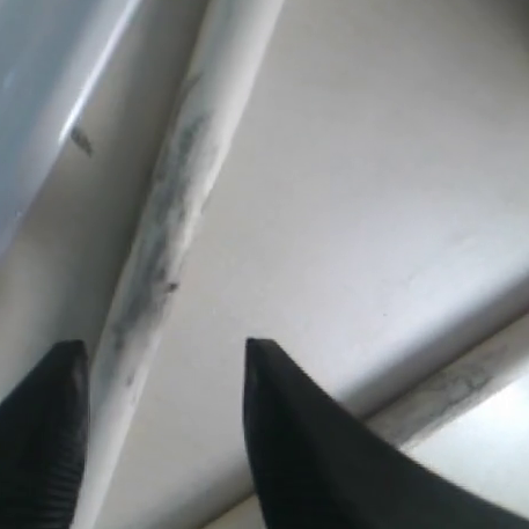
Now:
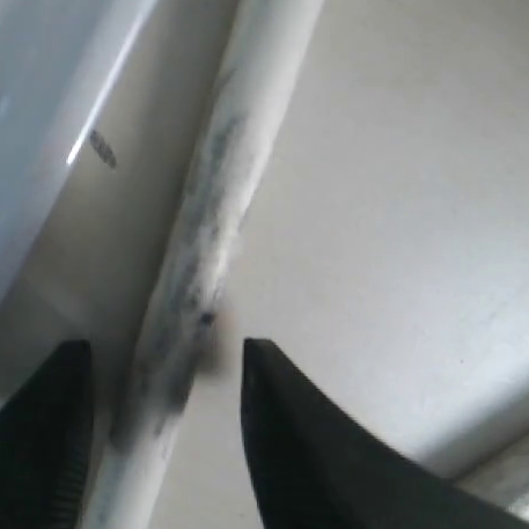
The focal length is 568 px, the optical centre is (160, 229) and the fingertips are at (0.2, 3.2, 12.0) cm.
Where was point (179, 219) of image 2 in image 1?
[150, 202]
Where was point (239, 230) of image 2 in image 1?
[201, 212]
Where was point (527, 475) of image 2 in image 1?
[432, 406]
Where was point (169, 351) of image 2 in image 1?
[140, 314]
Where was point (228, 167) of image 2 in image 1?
[194, 159]
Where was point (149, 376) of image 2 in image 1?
[122, 336]
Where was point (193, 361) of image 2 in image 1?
[160, 322]
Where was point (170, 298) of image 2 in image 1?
[141, 269]
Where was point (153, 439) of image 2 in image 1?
[124, 388]
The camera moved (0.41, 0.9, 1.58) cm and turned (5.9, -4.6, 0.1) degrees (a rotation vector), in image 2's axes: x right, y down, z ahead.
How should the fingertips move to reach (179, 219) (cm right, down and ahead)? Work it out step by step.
Same point in image 1: (150, 202)
Lens distortion: small
Without the rotation = (150, 202) rotated by (-5.9, 4.6, -0.1) degrees = (196, 261)
Parallax in y = 261 - 219 = 42 px
Pixels from centre = 261 - 229 = 32 px
Depth = (focal length * move down - pixels from centre * move ahead) / parallax = (568 * 0.9 - 32 * 1.58) / 42 = (511.2 - 50.56) / 42 = 460.64 / 42 = 11.0 cm
Right of the camera = (x - centre x) * depth / focal length = (179 - 160) * 11.0 / 568 = 0.4 cm
Down from the camera = (y - centre y) * depth / focal length = (219 - 229) * 11.0 / 568 = -0.2 cm
Offset = (right, down, depth) - fingertips = (0.4, -0.2, 11.0) - (0.2, 3.2, 12.0) = (0.2, -3.4, -1.0) cm
Is that point where the fingertips would close? no
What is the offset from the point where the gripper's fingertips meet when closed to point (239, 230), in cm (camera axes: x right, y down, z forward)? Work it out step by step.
Same point in image 1: (201, 212)
Lens distortion: small
Without the rotation = (201, 212) rotated by (-5.9, 4.6, -0.1) degrees = (247, 271)
Parallax in y = 271 - 230 = 41 px
Pixels from centre = 271 - 229 = 42 px
Depth = (focal length * move down - pixels from centre * move ahead) / parallax = (568 * 0.9 - 42 * 1.58) / 41 = (511.2 - 66.36) / 41 = 444.84 / 41 = 10.8 cm
Right of the camera = (x - centre x) * depth / focal length = (239 - 160) * 10.8 / 568 = 1.5 cm
Down from the camera = (y - centre y) * depth / focal length = (230 - 229) * 10.8 / 568 = 0.0 cm
Offset = (right, down, depth) - fingertips = (1.5, 0.0, 10.8) - (0.2, 3.2, 12.0) = (1.3, -3.2, -1.2) cm
Is that point where the fingertips would close? no
